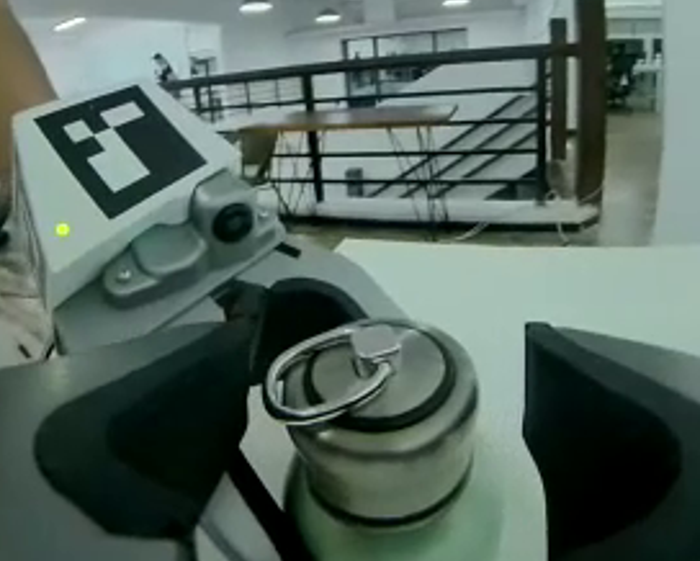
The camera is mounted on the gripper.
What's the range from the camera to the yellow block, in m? There isn't a yellow block in this view.
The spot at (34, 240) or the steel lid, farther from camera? the spot at (34, 240)
